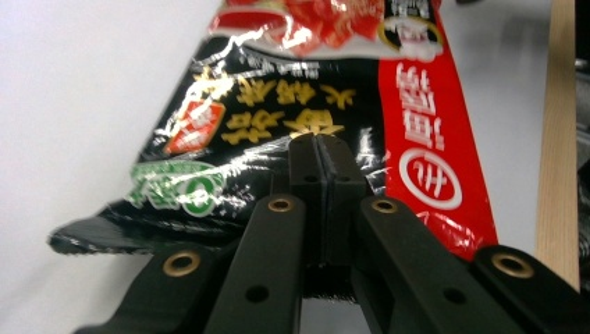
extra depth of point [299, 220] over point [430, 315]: 0.024 meters
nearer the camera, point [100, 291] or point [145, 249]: Point [145, 249]
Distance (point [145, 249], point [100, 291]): 0.051 meters
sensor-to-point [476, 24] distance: 0.248 meters
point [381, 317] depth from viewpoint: 0.070 meters
